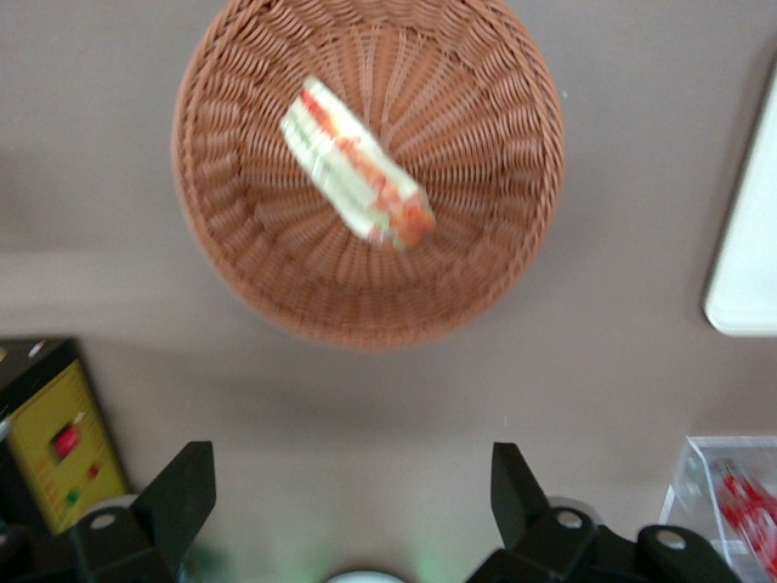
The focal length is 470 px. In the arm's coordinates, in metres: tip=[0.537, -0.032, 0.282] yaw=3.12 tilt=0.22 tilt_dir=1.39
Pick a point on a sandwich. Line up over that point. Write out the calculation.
Sandwich: pixel (356, 167)
Where the gripper would land: (387, 236)
Gap right in the picture ≈ -0.016 m
Gap up in the picture ≈ 0.074 m
Picture right, in the arm's axes = (cos(yaw), sin(yaw)) = (cos(3.12), sin(3.12)) = (-1.000, 0.022)
Picture up, in the arm's axes = (-sin(yaw), cos(yaw)) = (-0.022, -1.000)
Move = gap right · picture right + gap up · picture up = -0.016 · (-1.000, 0.022) + 0.074 · (-0.022, -1.000) = (0.014, -0.074) m
New position = tip + move = (0.537, -0.032) + (0.014, -0.074) = (0.551, -0.106) m
Distance to move = √(0.014² + (-0.074)²) = 0.075 m
Lined up to begin with (within 0.02 m)? 0.075 ≥ 0.02, so no
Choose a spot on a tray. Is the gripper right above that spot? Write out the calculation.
Tray: pixel (748, 266)
Where the gripper would land: (387, 236)
Gap right in the picture ≈ 0.331 m
Gap up in the picture ≈ -0.028 m
Picture right, in the arm's axes = (cos(yaw), sin(yaw)) = (cos(3.12), sin(3.12)) = (-1.000, 0.022)
Picture up, in the arm's axes = (-sin(yaw), cos(yaw)) = (-0.022, -1.000)
Move = gap right · picture right + gap up · picture up = 0.331 · (-1.000, 0.022) + (-0.028) · (-0.022, -1.000) = (-0.330, 0.035) m
New position = tip + move = (0.537, -0.032) + (-0.330, 0.035) = (0.207, 0.003) m
Distance to move = √((-0.330)² + 0.035²) = 0.332 m
Lined up (within 0.02 m)? 0.332 ≥ 0.02, so no
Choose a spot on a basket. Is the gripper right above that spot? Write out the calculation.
Basket: pixel (232, 231)
Where the gripper would land: (387, 236)
Gap right in the picture ≈ -0.128 m
Gap up in the picture ≈ 0.014 m
Picture right, in the arm's axes = (cos(yaw), sin(yaw)) = (cos(3.12), sin(3.12)) = (-1.000, 0.022)
Picture up, in the arm's axes = (-sin(yaw), cos(yaw)) = (-0.022, -1.000)
Move = gap right · picture right + gap up · picture up = -0.128 · (-1.000, 0.022) + 0.014 · (-0.022, -1.000) = (0.128, -0.017) m
New position = tip + move = (0.537, -0.032) + (0.128, -0.017) = (0.665, -0.049) m
Distance to move = √(0.128² + (-0.017)²) = 0.129 m
Lined up (within 0.02 m)? 0.129 ≥ 0.02, so no
